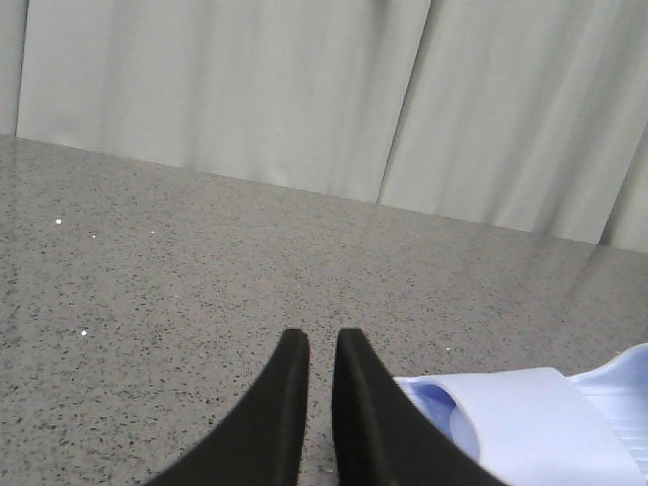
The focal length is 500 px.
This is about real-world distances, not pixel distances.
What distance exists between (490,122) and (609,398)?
44.3cm

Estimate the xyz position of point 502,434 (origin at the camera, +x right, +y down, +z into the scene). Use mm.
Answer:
(83, 99, 235)

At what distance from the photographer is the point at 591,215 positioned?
30.05 inches

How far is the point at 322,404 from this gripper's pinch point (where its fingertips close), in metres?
0.194

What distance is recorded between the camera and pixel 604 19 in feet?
2.077

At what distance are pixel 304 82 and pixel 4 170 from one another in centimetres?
31.5

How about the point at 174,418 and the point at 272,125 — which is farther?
the point at 272,125

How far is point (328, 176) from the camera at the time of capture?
63.8 centimetres

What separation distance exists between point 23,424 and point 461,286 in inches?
15.24

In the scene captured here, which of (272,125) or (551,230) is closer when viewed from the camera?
(272,125)

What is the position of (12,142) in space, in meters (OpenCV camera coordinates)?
(-0.324, -0.084, 0.524)

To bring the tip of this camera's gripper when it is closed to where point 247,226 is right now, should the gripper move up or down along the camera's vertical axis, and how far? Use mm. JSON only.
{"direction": "up", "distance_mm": 30}

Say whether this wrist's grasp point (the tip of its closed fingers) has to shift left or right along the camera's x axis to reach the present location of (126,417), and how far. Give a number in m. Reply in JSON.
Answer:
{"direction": "left", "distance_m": 0.099}

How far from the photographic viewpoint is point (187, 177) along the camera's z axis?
57.3 cm

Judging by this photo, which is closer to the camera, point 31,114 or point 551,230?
point 31,114

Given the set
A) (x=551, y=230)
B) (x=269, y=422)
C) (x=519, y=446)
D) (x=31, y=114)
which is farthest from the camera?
(x=551, y=230)

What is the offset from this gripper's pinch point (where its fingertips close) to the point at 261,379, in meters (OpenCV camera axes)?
(-0.011, -0.005, -0.028)

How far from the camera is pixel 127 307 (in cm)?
33.1

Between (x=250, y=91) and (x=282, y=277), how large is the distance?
0.250 m

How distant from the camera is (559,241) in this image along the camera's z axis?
73.1cm

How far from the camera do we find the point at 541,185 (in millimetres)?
720

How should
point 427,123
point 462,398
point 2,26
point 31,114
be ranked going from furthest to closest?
point 427,123
point 31,114
point 2,26
point 462,398

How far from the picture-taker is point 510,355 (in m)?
0.402

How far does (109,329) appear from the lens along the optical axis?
307mm

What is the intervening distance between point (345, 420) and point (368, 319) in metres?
0.308

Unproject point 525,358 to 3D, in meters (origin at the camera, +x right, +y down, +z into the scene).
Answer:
(0.162, 0.110, 0.405)

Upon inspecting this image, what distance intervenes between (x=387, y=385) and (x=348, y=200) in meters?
0.569
